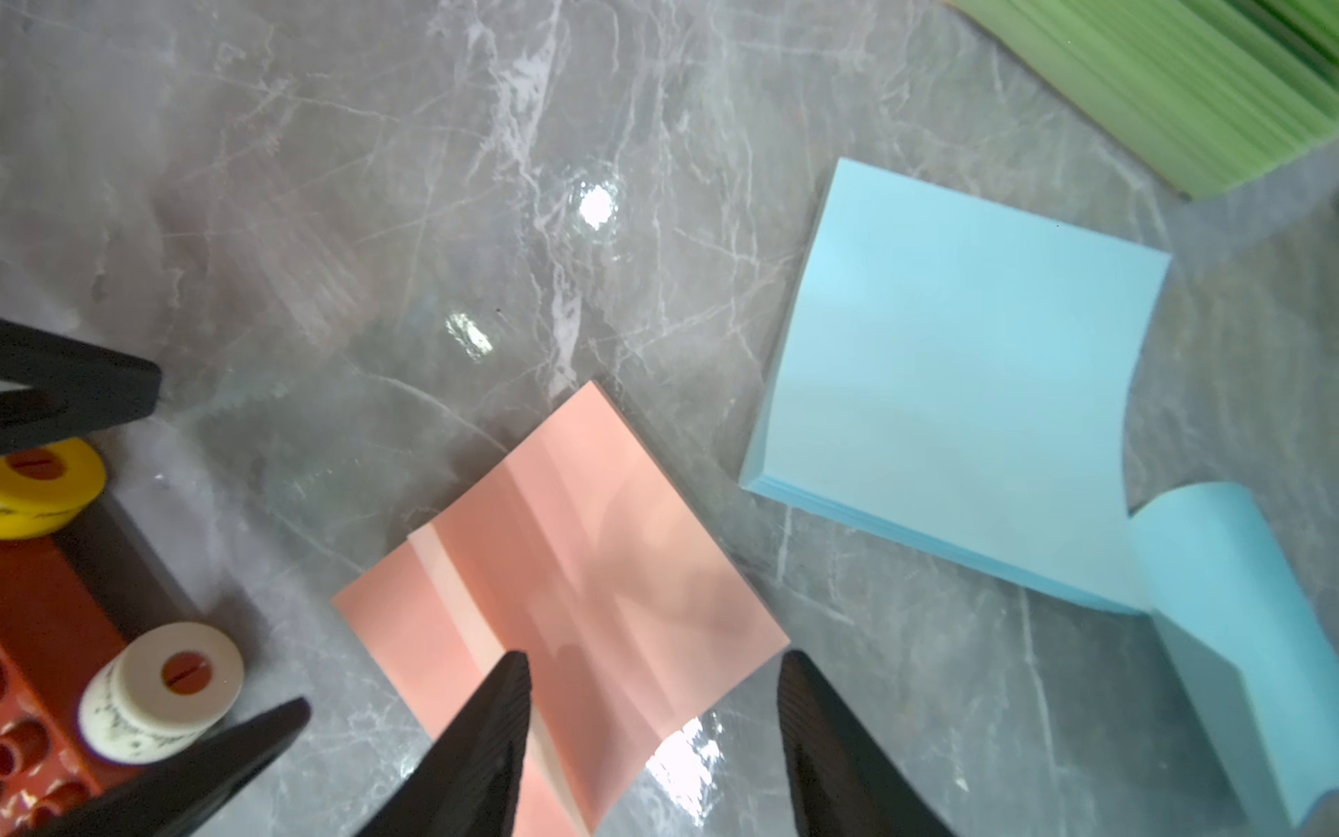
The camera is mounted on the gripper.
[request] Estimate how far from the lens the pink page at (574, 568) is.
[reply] 0.118 metres from the camera.
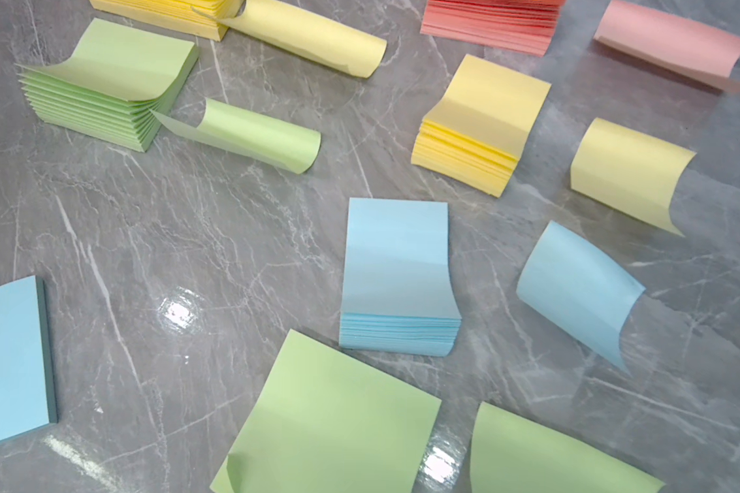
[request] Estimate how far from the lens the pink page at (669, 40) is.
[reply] 0.253 metres from the camera.
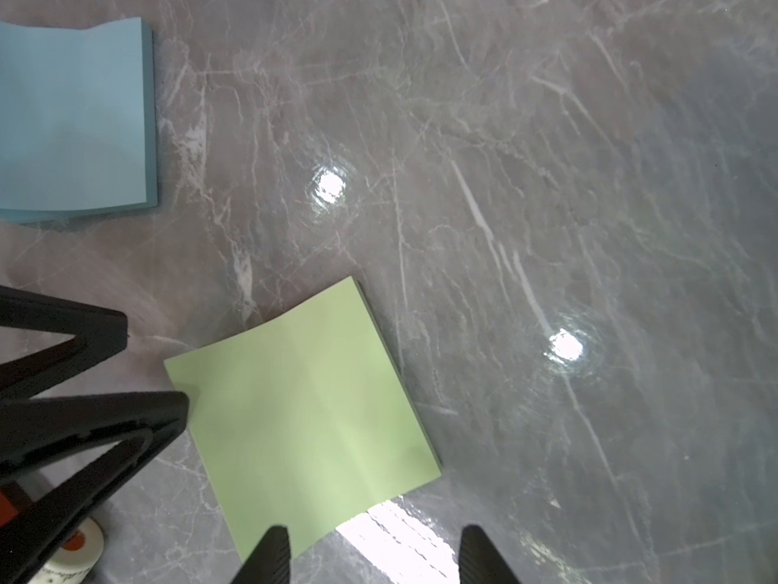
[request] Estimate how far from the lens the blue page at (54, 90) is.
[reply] 0.174 metres from the camera.
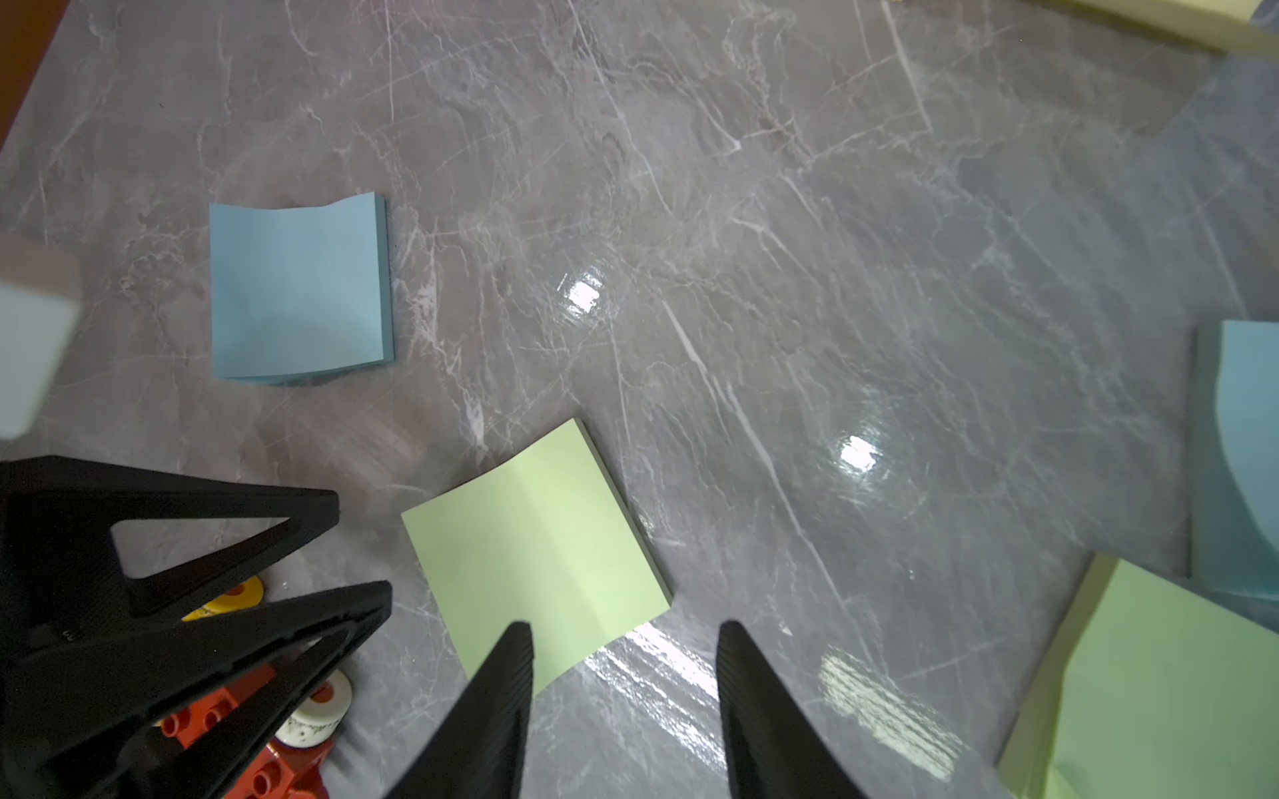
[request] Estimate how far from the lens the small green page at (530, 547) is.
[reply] 0.181 metres from the camera.
